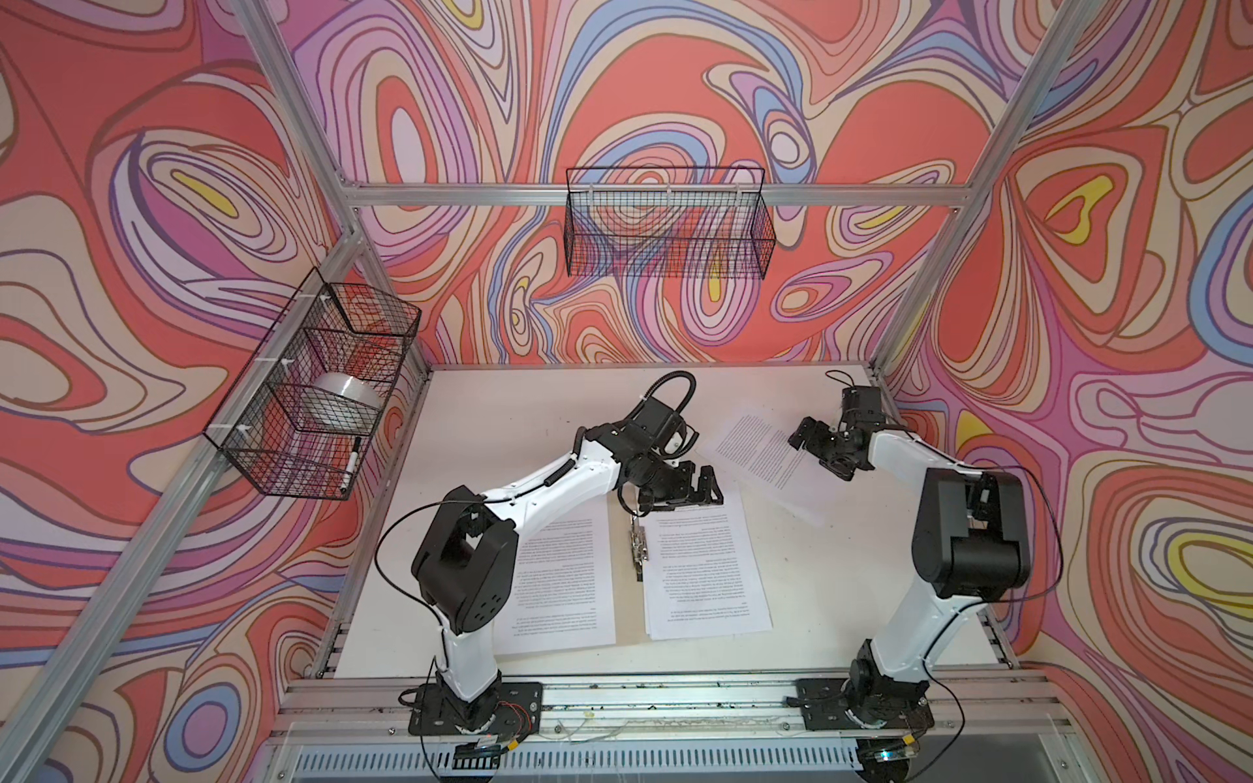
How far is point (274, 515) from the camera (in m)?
0.753
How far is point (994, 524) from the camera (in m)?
0.543
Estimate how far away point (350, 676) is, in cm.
78.2
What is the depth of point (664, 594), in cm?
86.2
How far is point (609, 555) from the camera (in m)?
0.908
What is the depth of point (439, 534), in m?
0.494
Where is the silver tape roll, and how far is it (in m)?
(339, 402), 0.711 m
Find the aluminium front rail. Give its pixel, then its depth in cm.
(1015, 703), 77.5 cm
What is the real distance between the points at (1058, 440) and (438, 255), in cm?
118.8
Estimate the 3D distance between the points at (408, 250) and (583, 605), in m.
0.808
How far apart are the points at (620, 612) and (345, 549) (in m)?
0.560
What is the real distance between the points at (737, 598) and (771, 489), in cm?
25.3
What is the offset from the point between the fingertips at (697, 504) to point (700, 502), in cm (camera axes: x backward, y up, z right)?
9.7, 2.1, -0.8
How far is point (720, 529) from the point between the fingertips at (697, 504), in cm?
13.6
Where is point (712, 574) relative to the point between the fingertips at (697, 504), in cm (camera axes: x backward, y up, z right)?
-5.0, -14.1, 3.6
